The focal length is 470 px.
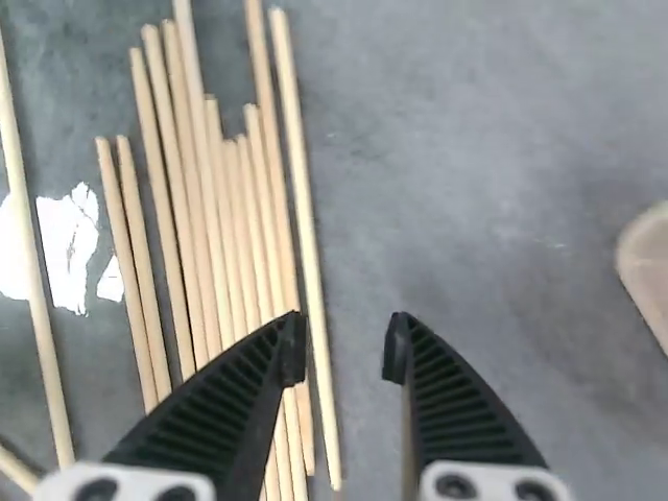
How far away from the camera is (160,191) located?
19.0 centimetres

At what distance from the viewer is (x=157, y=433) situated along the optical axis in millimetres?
85

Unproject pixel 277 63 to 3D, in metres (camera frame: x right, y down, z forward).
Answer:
(-0.027, -0.077, 0.193)

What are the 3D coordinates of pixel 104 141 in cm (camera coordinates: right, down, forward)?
(-9.6, -4.4, 18.9)

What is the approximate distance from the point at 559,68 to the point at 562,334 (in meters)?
0.113

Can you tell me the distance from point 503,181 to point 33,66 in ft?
0.647

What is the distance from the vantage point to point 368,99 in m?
0.195

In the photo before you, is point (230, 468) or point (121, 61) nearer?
point (230, 468)

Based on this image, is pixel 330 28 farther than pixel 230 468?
Yes

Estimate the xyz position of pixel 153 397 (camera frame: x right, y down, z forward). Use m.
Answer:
(-0.079, 0.060, 0.195)

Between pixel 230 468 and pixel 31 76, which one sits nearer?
pixel 230 468

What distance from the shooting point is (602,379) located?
0.206 m

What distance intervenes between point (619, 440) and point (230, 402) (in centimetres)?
19.1

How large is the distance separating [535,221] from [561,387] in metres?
0.073

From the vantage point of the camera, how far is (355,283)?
0.199m

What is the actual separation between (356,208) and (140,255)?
3.54 inches

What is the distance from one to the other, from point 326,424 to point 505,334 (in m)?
0.085

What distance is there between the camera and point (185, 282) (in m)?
0.194

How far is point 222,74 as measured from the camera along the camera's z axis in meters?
0.192

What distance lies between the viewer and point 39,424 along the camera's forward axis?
194mm

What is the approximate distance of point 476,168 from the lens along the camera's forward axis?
0.652 feet
